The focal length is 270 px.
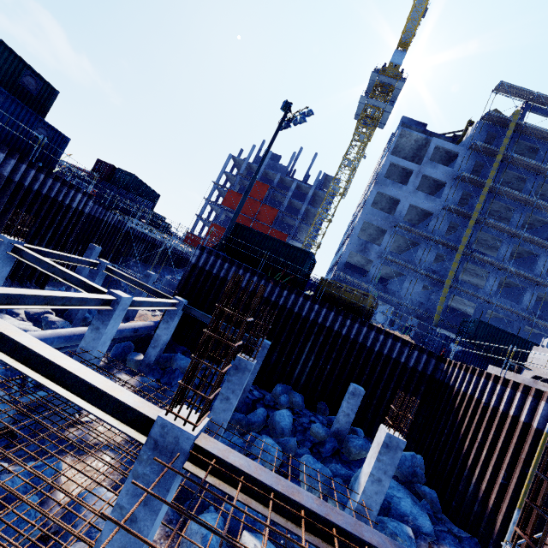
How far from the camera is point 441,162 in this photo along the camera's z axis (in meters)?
35.8

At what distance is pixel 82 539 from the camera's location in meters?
3.78

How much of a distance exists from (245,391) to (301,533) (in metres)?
10.2

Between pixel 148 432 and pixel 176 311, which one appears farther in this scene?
pixel 176 311

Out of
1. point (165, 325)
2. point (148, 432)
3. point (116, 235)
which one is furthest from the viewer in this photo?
point (116, 235)

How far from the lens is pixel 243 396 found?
13.4 meters

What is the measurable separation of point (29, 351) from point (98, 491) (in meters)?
4.86

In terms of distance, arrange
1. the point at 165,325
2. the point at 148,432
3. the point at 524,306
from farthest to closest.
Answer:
the point at 524,306 → the point at 165,325 → the point at 148,432

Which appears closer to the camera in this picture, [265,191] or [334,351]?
[334,351]

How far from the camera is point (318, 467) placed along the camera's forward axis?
33.7 ft

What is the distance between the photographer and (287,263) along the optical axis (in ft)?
58.2

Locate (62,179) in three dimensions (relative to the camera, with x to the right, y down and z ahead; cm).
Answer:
(-1211, -541, 1566)

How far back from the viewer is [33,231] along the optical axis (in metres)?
15.5

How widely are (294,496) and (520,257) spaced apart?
4254 cm

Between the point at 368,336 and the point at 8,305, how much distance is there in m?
15.1

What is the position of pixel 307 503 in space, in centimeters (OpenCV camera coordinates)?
(46, 309, 370)

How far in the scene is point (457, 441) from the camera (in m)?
11.8

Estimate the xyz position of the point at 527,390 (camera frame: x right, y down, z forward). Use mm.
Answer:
(9083, 4196, 9836)

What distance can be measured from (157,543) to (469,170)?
4065cm

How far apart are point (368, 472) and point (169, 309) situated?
36.2ft

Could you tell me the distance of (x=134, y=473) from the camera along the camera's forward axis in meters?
3.74

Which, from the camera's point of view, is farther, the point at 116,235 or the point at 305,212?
the point at 305,212

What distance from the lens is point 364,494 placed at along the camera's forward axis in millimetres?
7930
